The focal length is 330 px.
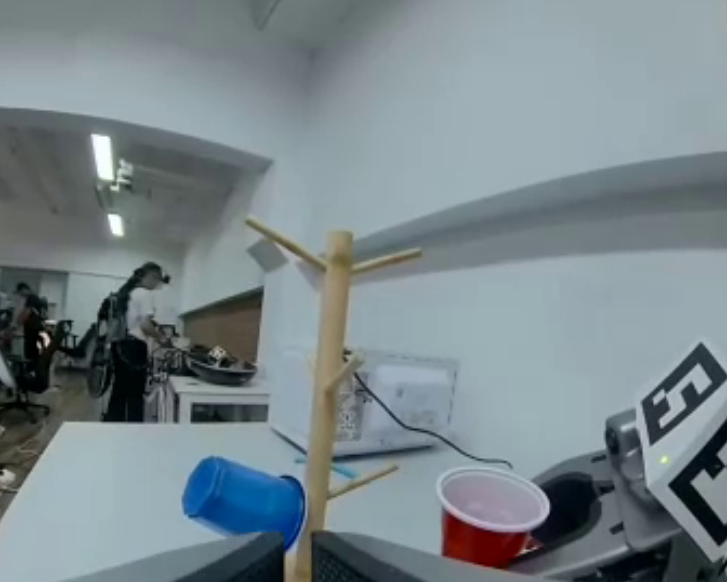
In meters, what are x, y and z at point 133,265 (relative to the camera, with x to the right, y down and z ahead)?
(-3.810, -0.614, 4.750)

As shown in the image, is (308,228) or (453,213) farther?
(308,228)

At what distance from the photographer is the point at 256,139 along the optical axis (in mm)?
1985

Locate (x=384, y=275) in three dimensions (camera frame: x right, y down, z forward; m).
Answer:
(0.094, -0.070, 1.526)

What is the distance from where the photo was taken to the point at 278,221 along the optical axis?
1936mm

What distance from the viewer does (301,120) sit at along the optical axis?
86.70 inches

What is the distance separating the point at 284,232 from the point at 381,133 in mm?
807

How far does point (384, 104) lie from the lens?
1.522 meters

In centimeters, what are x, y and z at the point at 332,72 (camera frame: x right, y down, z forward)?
(-15.1, -142.4, 202.4)

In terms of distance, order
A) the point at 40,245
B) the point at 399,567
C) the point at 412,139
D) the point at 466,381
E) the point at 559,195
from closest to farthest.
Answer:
1. the point at 399,567
2. the point at 559,195
3. the point at 466,381
4. the point at 412,139
5. the point at 40,245

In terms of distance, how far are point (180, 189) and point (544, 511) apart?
4.673 m

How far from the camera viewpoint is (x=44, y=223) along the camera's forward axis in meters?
3.862

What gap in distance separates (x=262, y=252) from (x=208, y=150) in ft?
2.398

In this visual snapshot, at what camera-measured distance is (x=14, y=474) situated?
1.070 metres

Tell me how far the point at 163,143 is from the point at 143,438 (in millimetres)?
1883

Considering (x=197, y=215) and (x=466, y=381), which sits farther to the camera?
(x=197, y=215)

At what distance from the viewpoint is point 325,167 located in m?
1.857

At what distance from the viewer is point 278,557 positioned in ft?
0.249

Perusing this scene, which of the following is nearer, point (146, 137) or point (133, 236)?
point (146, 137)

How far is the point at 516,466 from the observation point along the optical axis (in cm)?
83.7

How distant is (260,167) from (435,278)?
57.54 inches

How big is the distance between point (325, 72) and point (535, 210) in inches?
70.69

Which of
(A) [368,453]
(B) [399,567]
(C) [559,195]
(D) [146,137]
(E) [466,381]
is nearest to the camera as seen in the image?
(B) [399,567]
